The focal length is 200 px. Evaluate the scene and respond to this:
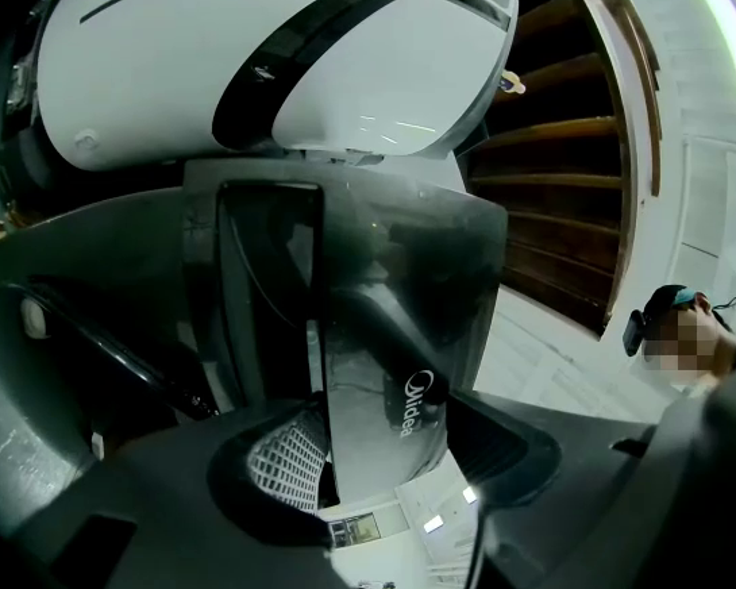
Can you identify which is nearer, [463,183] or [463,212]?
[463,212]

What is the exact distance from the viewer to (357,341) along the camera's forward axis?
0.227ft

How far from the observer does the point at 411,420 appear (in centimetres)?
8.8

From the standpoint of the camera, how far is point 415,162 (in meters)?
1.359

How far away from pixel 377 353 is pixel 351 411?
0.028 metres

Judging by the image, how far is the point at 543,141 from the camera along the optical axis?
0.762 meters

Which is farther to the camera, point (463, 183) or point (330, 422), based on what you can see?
point (463, 183)

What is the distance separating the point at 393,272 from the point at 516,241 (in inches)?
70.99

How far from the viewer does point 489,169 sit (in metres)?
1.220

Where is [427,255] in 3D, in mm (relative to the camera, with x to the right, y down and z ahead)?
(21, -14, 70)

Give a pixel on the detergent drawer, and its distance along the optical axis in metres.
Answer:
(392, 304), 0.070 metres

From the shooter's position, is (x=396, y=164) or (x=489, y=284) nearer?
(x=489, y=284)

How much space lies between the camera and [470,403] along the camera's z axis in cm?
6.8

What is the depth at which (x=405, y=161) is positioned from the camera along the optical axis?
134.5 cm

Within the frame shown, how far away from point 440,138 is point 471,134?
0.656 feet

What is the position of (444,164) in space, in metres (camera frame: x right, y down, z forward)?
(0.597, -1.057, 1.399)

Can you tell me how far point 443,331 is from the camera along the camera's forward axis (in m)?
0.080

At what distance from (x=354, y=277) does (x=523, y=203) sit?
1.641 m
